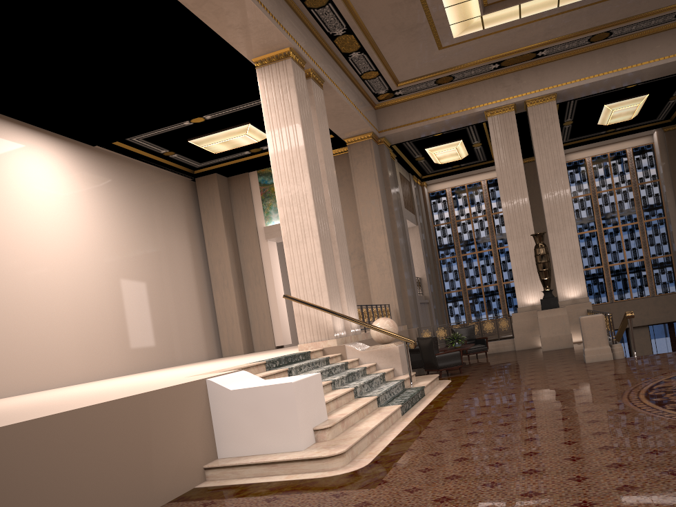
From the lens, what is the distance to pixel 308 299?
10.9m

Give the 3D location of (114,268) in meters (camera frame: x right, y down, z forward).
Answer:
(-5.22, 0.36, 14.20)

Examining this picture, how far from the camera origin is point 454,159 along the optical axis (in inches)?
826

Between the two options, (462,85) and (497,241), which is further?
(497,241)

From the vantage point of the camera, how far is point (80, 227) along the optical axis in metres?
13.4

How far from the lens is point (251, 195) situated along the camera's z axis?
18.5 m

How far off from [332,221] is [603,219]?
46.7 ft

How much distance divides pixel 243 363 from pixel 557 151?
10738mm

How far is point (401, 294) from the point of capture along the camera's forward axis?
1691 cm

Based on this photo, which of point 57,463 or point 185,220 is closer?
point 57,463

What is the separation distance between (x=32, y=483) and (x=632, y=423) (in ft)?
16.0

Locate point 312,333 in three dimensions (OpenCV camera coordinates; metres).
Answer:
(-0.45, 1.44, 10.83)

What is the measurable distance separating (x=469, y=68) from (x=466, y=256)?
9.27m

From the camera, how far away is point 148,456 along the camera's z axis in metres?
4.90

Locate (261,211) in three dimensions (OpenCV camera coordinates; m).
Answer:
(-2.29, -1.24, 18.46)

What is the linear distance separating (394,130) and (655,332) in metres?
12.0

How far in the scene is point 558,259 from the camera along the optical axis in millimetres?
15760

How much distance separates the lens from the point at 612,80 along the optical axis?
15820 millimetres

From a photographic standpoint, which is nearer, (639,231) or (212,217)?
(212,217)

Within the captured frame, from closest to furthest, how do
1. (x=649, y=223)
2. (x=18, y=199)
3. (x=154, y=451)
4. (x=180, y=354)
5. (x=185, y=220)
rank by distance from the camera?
(x=154, y=451) → (x=18, y=199) → (x=180, y=354) → (x=185, y=220) → (x=649, y=223)

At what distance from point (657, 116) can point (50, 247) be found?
1862 cm

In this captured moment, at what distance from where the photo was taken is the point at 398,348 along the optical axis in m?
10.3

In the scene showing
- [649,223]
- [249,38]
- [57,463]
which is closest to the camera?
[57,463]
